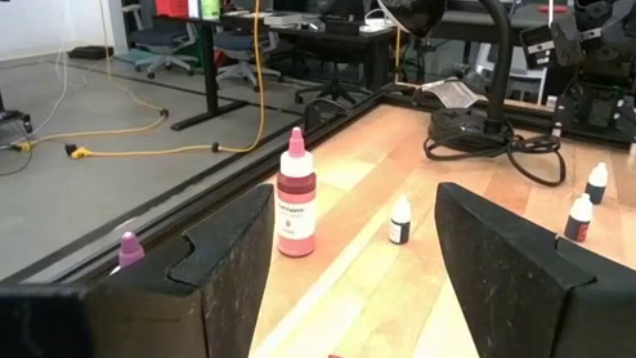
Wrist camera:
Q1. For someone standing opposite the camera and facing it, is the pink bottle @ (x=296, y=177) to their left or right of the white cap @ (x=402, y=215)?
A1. right

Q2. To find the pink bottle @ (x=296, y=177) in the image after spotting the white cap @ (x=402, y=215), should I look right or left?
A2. left

